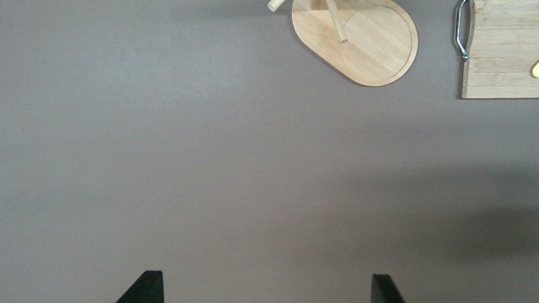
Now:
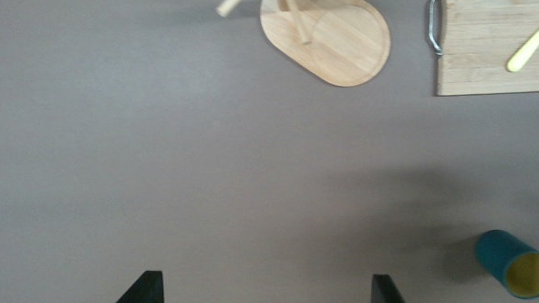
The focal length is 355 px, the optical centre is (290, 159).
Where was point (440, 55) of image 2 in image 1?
[466, 58]
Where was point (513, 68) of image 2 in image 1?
[537, 74]
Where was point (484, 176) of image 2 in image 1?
[504, 180]
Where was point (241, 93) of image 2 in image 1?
[268, 89]
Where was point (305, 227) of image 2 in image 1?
[325, 224]
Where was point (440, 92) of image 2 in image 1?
[465, 95]
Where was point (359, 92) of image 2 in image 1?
[385, 92]
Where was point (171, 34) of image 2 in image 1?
[202, 28]
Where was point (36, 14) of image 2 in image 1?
[70, 3]
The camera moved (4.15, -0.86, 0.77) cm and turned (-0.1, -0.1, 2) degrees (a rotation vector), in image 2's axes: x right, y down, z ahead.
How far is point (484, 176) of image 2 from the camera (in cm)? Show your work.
Match in image 1: (504, 180)
Lens distortion: small
Corrected for the turn = (504, 180) rotated by (0.1, 0.1, -2) degrees = (505, 172)
Shift in x = 505 − 484 = 21 px
Pixels from centre = 505 − 290 = 215 px
Depth = (focal length × move right − pixels from centre × move ahead) ÷ shift = (355 × 4.15 − 215 × 0.77) ÷ 21 = (1473.25 − 165.55) ÷ 21 = 1307.7 ÷ 21 = 62.3 cm
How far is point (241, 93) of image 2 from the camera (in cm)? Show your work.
Match in image 1: (268, 89)
Lens distortion: small
Corrected for the turn = (268, 89) rotated by (0.1, 0.1, -2) degrees = (266, 89)
Shift in x = 266 − 241 = 25 px
Pixels from centre = 266 − 290 = -24 px
Depth = (focal length × move right − pixels from centre × move ahead) ÷ shift = (355 × 4.15 − (-24) × 0.77) ÷ 25 = (1473.25 − (-18.48)) ÷ 25 = 1491.73 ÷ 25 = 59.7 cm
